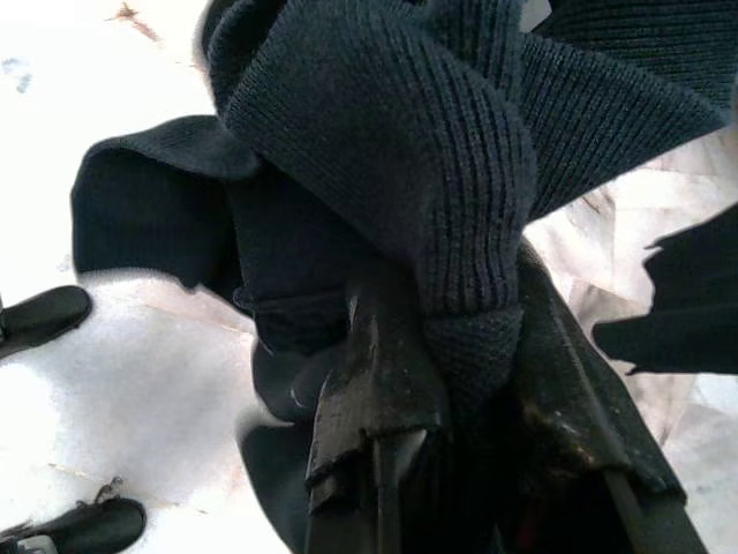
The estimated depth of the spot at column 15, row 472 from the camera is 0.581 meters.
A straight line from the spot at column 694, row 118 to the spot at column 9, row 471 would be 0.764 meters long.
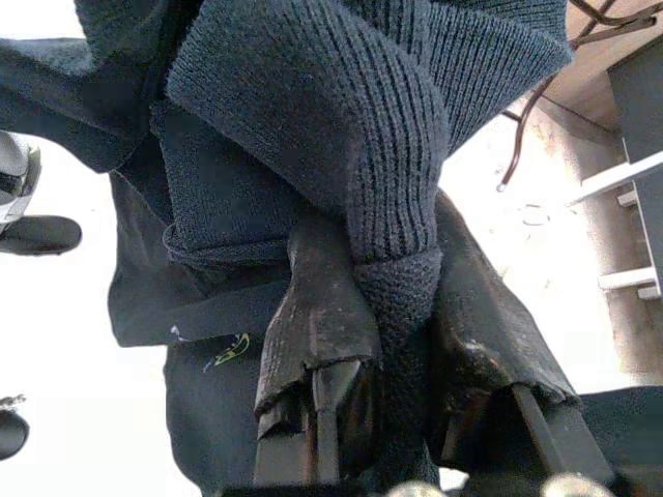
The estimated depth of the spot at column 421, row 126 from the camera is 0.058 meters.
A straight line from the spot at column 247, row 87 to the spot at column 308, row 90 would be 0.012 meters long.
